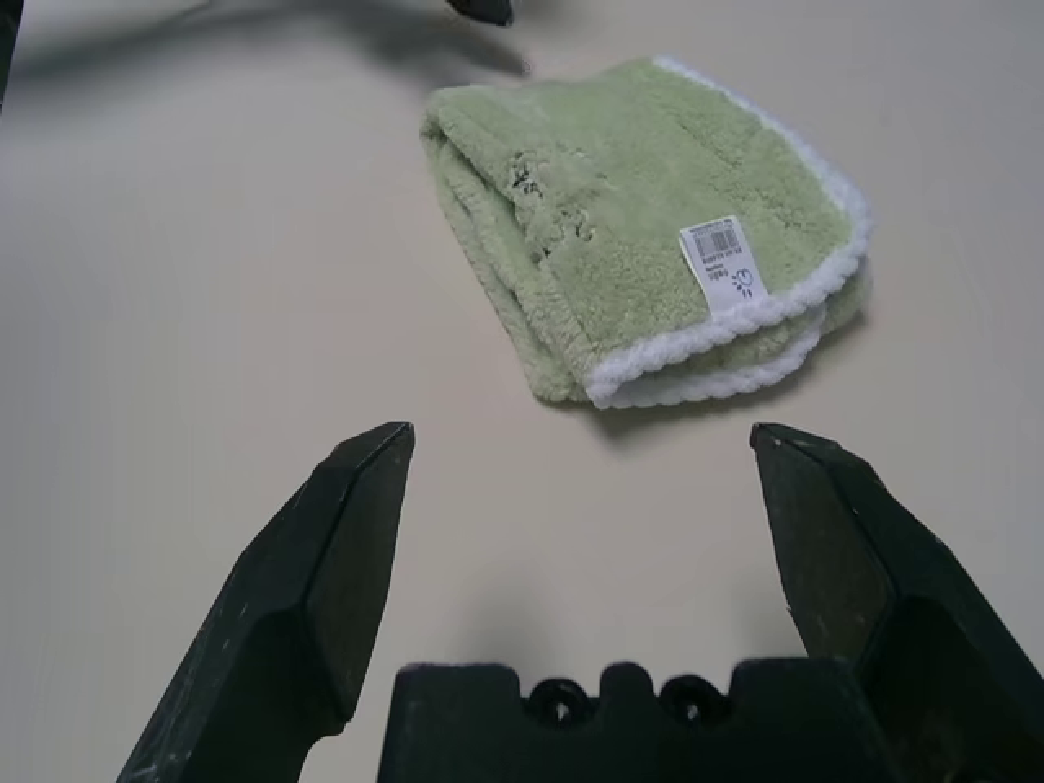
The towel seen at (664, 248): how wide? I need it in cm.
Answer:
about 14.7 centimeters
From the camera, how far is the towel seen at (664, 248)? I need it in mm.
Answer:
about 214 millimeters
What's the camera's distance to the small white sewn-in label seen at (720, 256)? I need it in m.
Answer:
about 0.214 meters
